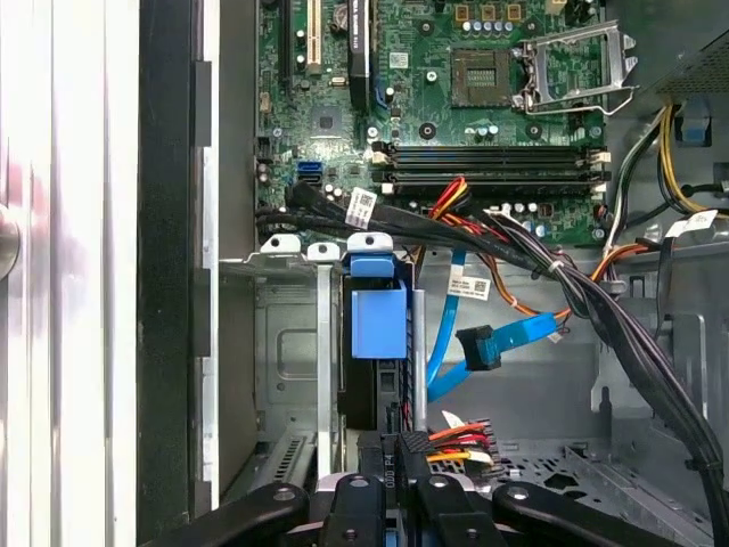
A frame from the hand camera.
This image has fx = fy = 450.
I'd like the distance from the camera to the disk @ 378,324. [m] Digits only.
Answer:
0.173
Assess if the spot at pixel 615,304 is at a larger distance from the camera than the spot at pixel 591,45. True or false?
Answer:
false
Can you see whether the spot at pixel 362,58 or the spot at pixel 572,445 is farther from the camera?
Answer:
spot at pixel 572,445
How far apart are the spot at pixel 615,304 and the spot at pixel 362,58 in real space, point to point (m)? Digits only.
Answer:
0.191
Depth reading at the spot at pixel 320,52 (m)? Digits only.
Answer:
0.306
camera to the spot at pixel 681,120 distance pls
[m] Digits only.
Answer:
0.326
